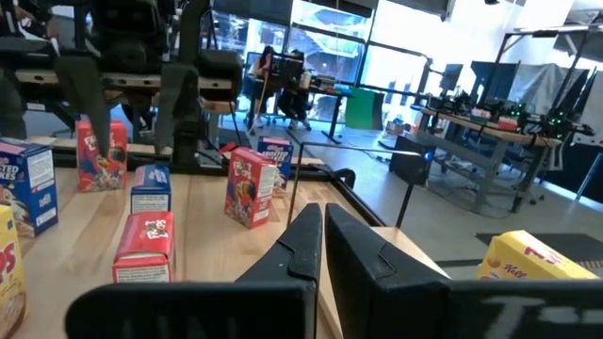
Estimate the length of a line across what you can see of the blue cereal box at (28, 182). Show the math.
True size ≈ 12.6 cm
Edges: (28, 142), (28, 236)
Size in the image = 236 − 142 = 94 px
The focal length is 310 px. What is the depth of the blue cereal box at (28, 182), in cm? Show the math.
Distance from the camera = focal length × true size ÷ size in the image = 310 × 12.6 ÷ 94 = 41.6 cm
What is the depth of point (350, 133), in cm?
499.5
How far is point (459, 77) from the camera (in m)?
3.759
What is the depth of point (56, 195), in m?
0.433
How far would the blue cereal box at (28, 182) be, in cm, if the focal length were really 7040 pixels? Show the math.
Distance from the camera = focal length × true size ÷ size in the image = 7040 × 12.6 ÷ 94 = 943.7 cm
